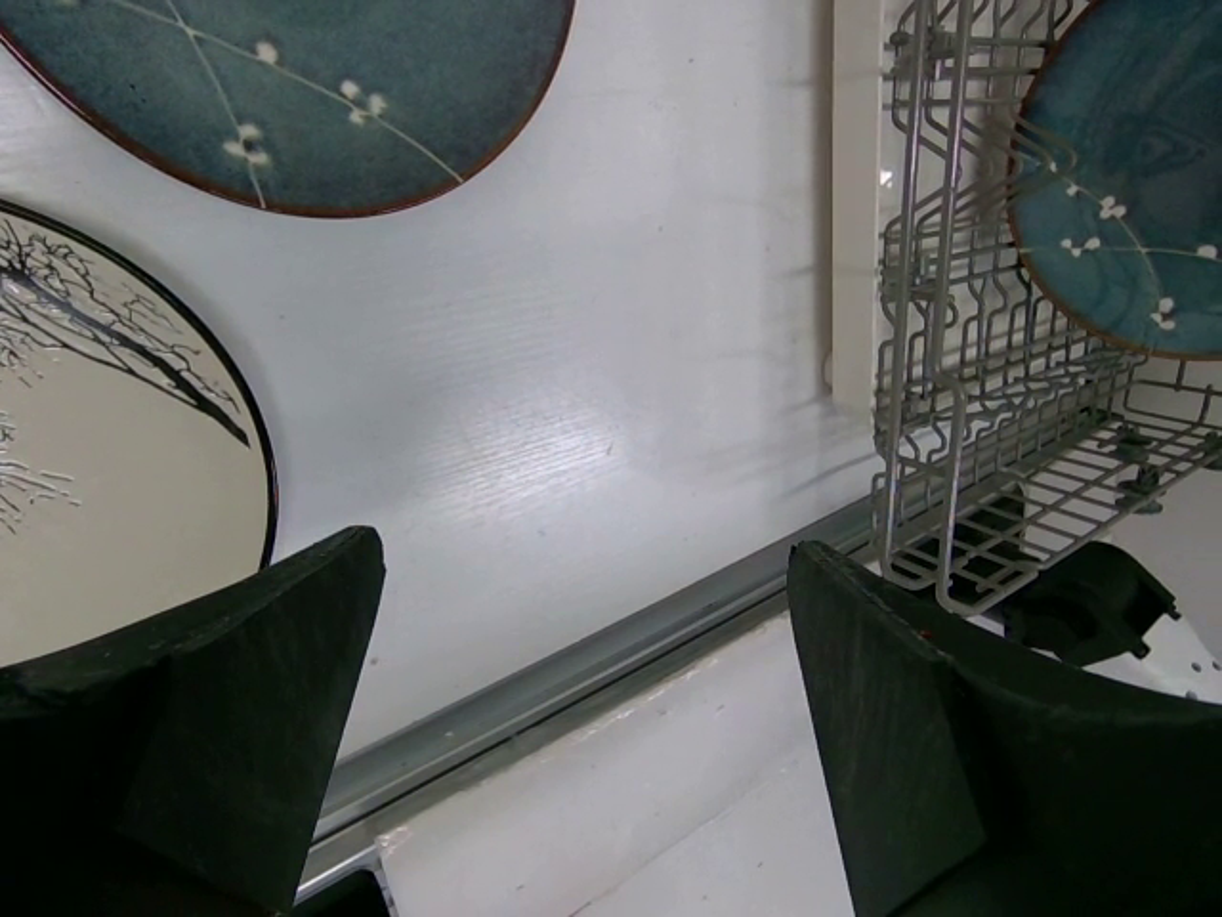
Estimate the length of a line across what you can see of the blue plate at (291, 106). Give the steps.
Actual size: about 16.0 cm
Opposite edges: (73, 107), (535, 107)
Size in the image = 535 - 73 = 462 px
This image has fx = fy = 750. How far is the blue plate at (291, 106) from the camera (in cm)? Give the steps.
Distance from the camera = focal length * actual size / size in the image = 750 * 16.0 / 462 = 26.0 cm
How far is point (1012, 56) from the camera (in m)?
0.44
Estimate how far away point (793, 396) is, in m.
0.48
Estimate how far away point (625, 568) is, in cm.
44.0
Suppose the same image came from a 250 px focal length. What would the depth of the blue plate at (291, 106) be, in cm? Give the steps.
Distance from the camera = focal length * actual size / size in the image = 250 * 16.0 / 462 = 8.7 cm
